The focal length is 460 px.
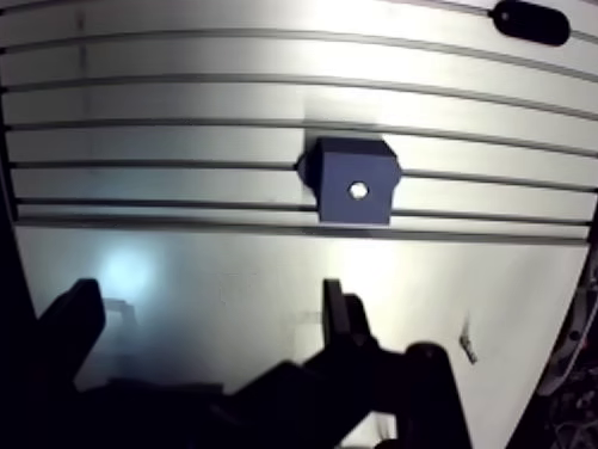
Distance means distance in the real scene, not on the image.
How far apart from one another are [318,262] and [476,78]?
29.2 centimetres

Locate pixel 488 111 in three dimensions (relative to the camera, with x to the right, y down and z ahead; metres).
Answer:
(0.223, -0.133, 0.494)

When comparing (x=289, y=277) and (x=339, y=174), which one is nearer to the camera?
(x=339, y=174)

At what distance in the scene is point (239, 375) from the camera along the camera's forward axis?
62.8 cm

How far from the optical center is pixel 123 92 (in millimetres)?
477

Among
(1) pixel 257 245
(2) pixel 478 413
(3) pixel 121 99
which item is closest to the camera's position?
(3) pixel 121 99

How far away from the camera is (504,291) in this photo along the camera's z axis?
58.0 centimetres

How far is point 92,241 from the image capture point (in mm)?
538

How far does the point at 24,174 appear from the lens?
51.1 centimetres

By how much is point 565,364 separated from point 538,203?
0.297 meters

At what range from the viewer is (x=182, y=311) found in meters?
0.583

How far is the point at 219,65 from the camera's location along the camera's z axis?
1.542 ft

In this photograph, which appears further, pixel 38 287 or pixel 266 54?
pixel 38 287

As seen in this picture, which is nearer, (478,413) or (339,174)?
(339,174)

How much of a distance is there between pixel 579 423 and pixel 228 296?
6.873 feet

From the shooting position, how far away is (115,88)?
474mm

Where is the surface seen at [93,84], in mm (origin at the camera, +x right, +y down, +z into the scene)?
(-236, -163, 473)

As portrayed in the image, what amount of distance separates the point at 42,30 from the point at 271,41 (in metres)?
0.272

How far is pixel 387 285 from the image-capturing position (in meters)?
0.573

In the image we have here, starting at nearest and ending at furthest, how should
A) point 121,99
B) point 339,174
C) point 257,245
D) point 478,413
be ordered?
1. point 339,174
2. point 121,99
3. point 257,245
4. point 478,413

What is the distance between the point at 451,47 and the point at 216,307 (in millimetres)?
431

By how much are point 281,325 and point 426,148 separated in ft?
0.954

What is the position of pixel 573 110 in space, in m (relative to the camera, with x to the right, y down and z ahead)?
(0.352, -0.148, 0.497)
